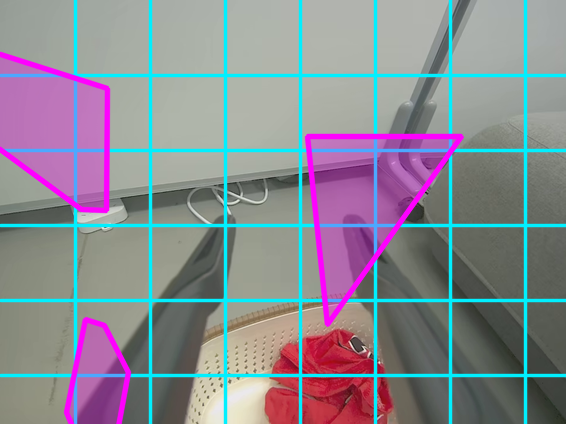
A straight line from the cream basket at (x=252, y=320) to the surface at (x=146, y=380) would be 30.7 centimeters long.
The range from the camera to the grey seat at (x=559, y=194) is 34.4 centimeters.
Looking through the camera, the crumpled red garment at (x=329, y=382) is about 36.3 centimeters away.
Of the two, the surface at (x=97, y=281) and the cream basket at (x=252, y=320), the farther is the surface at (x=97, y=281).
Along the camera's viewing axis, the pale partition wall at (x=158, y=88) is 48.1 centimeters out.
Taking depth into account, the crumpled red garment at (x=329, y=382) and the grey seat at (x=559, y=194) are 38.5 centimeters apart.
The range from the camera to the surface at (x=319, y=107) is 60.7 centimeters.
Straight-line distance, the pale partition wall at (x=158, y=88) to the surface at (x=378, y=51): 42.6 centimeters.
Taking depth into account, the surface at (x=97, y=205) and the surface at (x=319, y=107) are 51.2 centimeters apart.
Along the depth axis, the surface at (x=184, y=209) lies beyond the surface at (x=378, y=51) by 12.2 centimeters.
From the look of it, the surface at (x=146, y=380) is 5.7 centimeters from the camera.
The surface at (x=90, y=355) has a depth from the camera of 44.1 centimeters.
